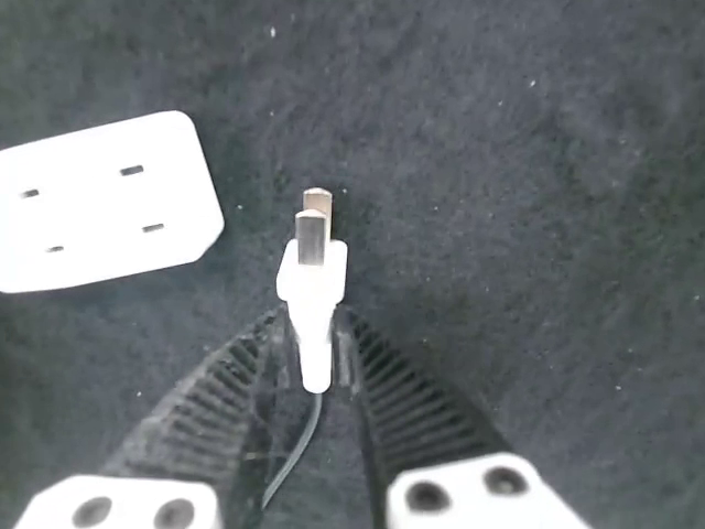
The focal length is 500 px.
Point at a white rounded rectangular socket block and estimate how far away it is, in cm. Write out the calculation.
Pixel: (100, 201)
Edge pixels: (84, 130), (116, 276)
Size in the image = √((116 - 84)² + (276 - 130)²) = 149 px
Physical size ≈ 3.0 cm
Distance from the camera = focal length · physical size / size in the image = 500 · 3.0 / 149 = 10.1 cm
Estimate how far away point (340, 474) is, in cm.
14.7
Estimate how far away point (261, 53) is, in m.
0.109
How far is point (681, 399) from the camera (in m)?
0.142
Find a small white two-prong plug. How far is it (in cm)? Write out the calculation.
Pixel: (313, 290)
Edge pixels: (299, 356), (325, 191)
Size in the image = √((325 - 299)² + (356 - 191)²) = 167 px
Physical size ≈ 4.1 cm
Distance from the camera = focal length · physical size / size in the image = 500 · 4.1 / 167 = 12.3 cm
